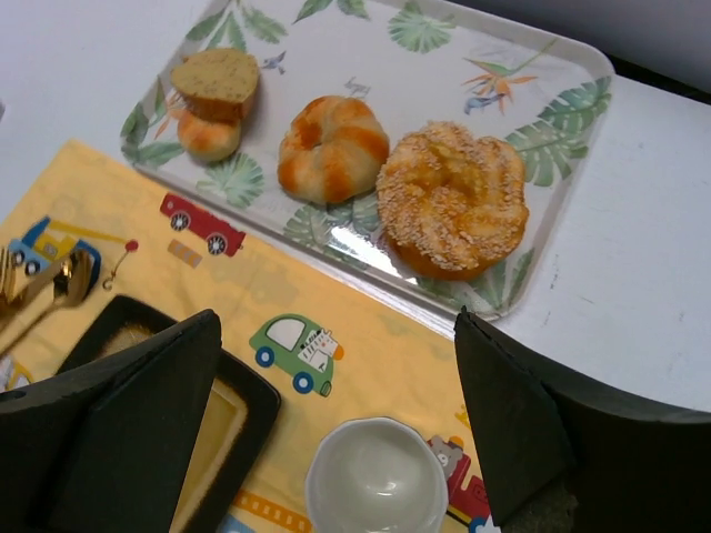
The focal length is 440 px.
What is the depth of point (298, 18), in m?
0.49
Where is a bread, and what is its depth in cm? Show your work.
Location: (452, 210)
Edges: (379, 201), (523, 201)
Apparent size = 523 − 379 = 144 px
True size ≈ 10.7 cm
Depth = focal length × true size / apparent size = 440 × 10.7 / 144 = 32.7 cm
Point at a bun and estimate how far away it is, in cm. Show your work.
Location: (208, 141)
Edges: (178, 132), (238, 145)
Apparent size = √((238 − 178)² + (145 − 132)²) = 61 px
True size ≈ 5.9 cm
Depth = focal length × true size / apparent size = 440 × 5.9 / 61 = 42.6 cm
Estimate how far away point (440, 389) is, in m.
0.37
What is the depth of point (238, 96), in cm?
40.9
